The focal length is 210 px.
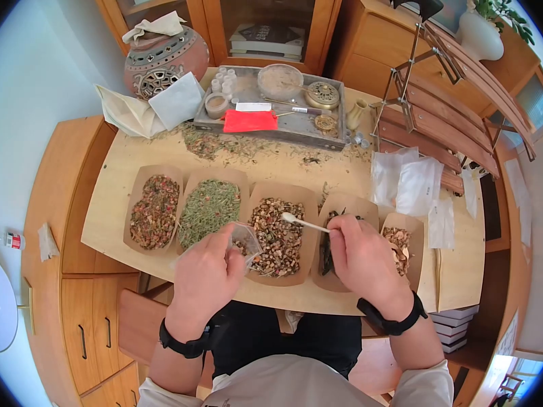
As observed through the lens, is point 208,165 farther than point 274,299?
Yes

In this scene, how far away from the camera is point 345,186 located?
40.0 centimetres

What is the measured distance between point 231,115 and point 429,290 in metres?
0.57

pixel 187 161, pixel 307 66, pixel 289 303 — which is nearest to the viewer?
pixel 289 303

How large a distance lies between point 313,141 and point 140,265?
0.42 m

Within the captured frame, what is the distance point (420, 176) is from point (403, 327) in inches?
11.71

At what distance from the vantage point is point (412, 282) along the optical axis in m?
0.33

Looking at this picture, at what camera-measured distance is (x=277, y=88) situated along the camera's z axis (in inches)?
15.28

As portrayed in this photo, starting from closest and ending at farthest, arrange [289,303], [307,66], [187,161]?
[289,303] → [187,161] → [307,66]

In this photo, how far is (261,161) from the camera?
406mm

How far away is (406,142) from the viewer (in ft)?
1.28

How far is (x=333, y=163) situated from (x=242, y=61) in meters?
0.54

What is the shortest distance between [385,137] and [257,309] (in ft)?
1.92

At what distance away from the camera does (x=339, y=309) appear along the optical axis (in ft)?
1.08

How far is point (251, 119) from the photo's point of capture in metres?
0.37

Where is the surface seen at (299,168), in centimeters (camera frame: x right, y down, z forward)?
(5.6, -6.8, 40.5)

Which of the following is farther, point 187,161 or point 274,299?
point 187,161

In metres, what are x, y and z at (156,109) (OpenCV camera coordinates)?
(-0.240, -0.197, 0.357)

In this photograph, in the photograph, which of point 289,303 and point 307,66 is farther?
point 307,66

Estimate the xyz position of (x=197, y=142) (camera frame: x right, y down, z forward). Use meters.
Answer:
(-0.157, -0.130, 0.410)

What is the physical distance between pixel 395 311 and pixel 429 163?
312 millimetres

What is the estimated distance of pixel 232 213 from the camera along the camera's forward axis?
366 mm

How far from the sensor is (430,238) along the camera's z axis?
33.4cm
